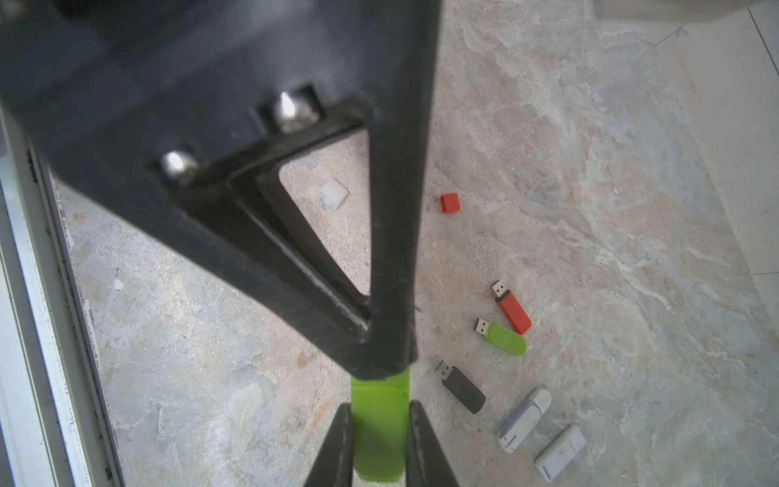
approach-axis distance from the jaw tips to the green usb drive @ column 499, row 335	0.144 m
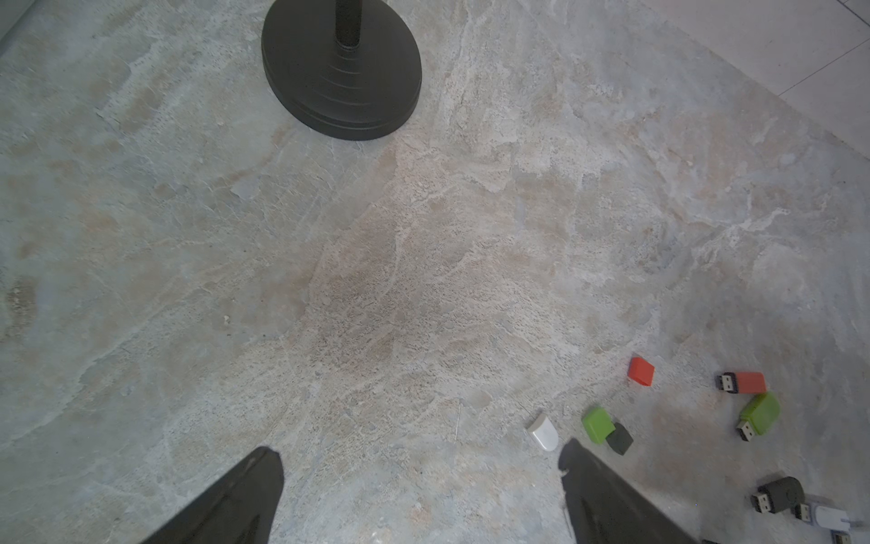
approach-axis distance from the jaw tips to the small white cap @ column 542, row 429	0.079 m
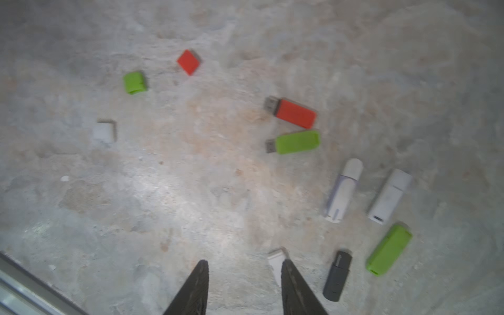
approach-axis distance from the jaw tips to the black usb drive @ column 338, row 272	0.069 m
